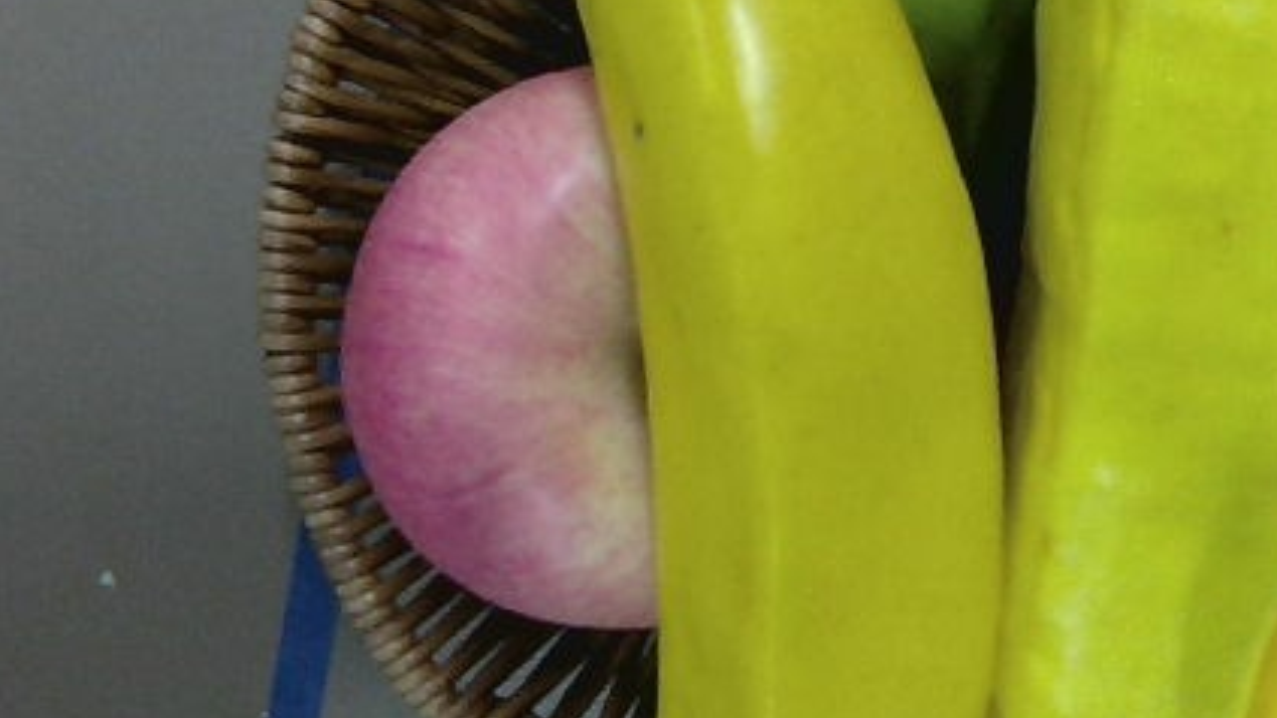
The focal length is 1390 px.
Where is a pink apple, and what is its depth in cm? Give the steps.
Location: (493, 375)
Edges: (466, 114), (514, 606)
Size in pixels = √((514 - 466)² + (606 - 114)²) = 494 px
True size ≈ 6.9 cm
Depth = focal length × true size / size in pixels = 1390 × 6.9 / 494 = 19.4 cm
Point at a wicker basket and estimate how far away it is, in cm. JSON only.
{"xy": [439, 4], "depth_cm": 24.1}
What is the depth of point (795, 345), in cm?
15.4
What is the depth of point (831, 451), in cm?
15.4
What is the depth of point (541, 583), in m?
0.187
